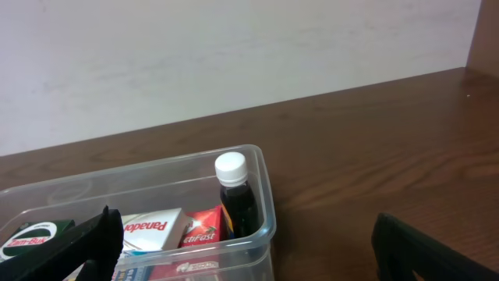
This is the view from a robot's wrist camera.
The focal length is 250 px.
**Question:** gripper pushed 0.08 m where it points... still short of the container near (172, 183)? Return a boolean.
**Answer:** True

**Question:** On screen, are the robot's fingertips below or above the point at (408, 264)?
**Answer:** Above

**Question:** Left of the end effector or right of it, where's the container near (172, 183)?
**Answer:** left

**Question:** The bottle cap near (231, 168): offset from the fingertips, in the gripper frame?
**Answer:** Left by 0.014 m, down by 0.042 m and forward by 0.116 m

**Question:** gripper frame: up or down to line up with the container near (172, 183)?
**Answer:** Down

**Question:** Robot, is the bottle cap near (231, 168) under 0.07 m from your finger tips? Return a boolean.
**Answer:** False

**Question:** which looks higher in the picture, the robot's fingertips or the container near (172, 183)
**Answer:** The container near (172, 183)

